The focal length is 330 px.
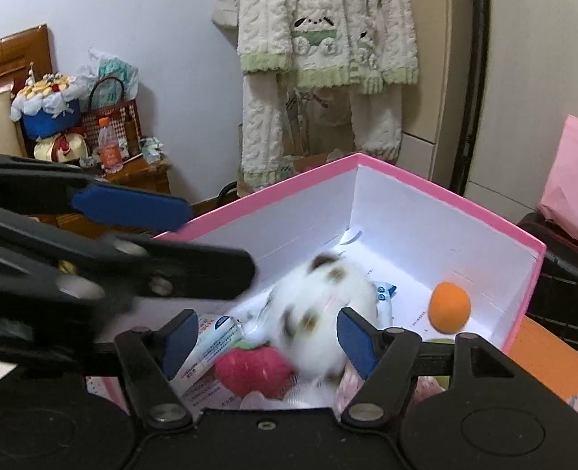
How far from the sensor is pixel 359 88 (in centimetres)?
90.5

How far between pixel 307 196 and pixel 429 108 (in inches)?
36.91

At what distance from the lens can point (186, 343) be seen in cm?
11.9

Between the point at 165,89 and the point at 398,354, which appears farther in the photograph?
the point at 165,89

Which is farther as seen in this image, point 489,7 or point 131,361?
point 489,7

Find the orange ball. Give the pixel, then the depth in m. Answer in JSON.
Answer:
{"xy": [448, 305], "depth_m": 0.273}

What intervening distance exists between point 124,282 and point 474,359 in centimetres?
9.5

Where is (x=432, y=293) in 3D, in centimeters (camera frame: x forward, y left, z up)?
(29.5, -13.7, -5.5)

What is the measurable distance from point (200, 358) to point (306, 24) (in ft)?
2.634

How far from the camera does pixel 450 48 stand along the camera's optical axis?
2.818 ft

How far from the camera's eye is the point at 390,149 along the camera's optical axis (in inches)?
45.27

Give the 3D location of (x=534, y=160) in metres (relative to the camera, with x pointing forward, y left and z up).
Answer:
(0.718, -0.675, 0.205)

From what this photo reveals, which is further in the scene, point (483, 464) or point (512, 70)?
point (512, 70)

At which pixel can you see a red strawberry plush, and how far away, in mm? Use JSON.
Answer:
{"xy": [253, 366], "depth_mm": 214}

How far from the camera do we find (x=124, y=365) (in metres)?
0.070

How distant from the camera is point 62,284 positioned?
52mm

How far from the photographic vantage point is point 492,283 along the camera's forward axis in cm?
26.1

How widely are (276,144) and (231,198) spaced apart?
744 millimetres

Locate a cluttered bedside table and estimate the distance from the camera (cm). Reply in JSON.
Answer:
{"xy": [136, 171], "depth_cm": 93.1}

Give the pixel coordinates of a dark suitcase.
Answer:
[567,289]

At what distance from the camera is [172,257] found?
0.085 metres
